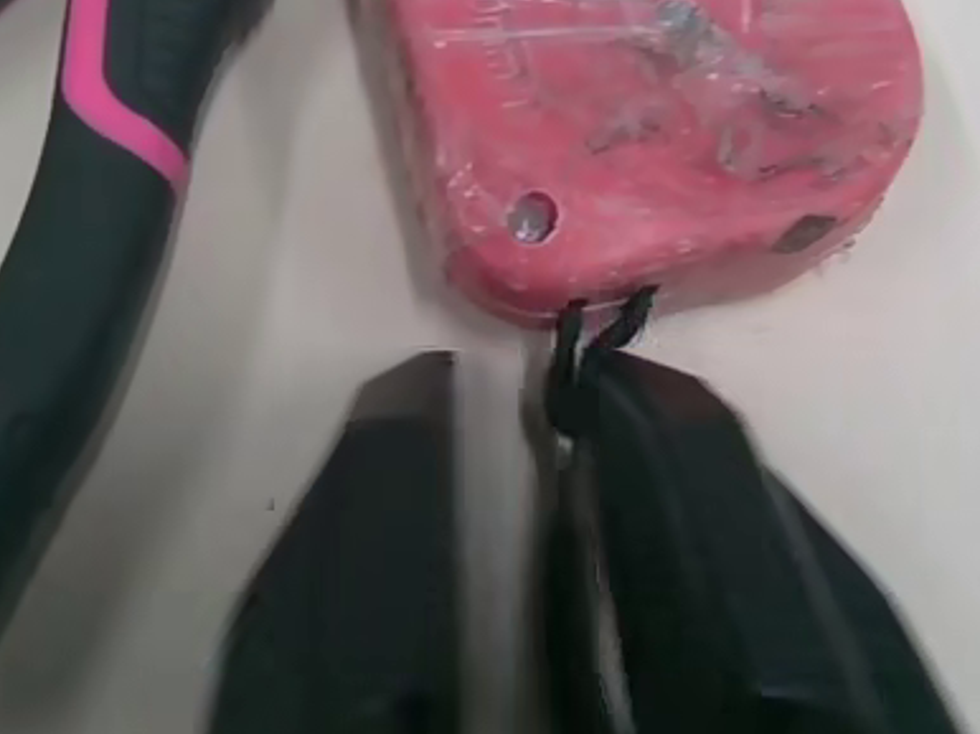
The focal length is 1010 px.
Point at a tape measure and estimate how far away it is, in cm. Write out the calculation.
Location: (641, 52)
Endpoints: (397, 99), (905, 11)
Apparent size = √((905 − 397)² + (99 − 11)²) = 516 px
Physical size ≈ 5.6 cm
Distance from the camera = focal length × physical size ÷ apparent size = 1010 × 5.6 ÷ 516 = 11.0 cm
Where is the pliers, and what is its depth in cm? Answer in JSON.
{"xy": [102, 227], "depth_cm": 9.2}
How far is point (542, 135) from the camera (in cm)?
9.7
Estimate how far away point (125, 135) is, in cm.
9.5
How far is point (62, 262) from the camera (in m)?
0.089
